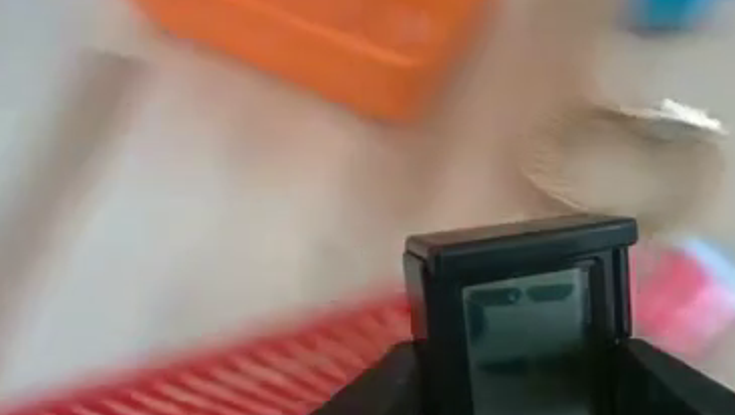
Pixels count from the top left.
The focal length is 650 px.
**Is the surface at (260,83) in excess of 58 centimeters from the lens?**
nope

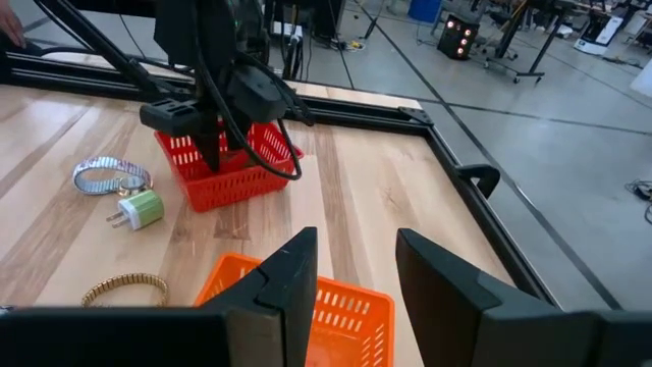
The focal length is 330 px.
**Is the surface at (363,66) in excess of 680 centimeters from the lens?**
nope

